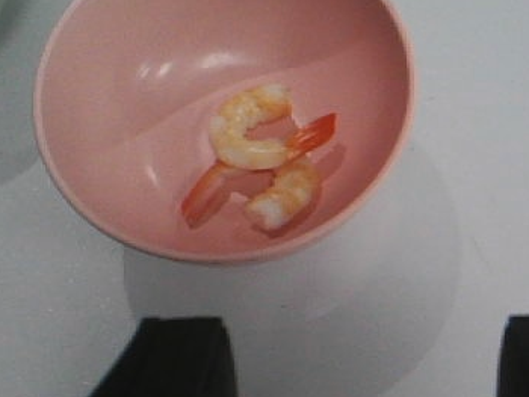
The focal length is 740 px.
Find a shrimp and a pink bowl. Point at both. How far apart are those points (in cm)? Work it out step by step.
Shrimp: at (295, 187), depth: about 29.3 cm
Pink bowl: at (204, 15), depth: about 31.1 cm
Gap in the image plane: about 8.2 cm
Depth gap = 31.1 - 29.3 = 1.8 cm
Straight-line distance = sqrt(gap in the image plane^2 + depth gap^2) = sqrt(8.2^2 + 1.8^2) = 8.4 cm
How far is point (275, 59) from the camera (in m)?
0.319
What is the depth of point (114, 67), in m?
0.295
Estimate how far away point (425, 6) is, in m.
0.353
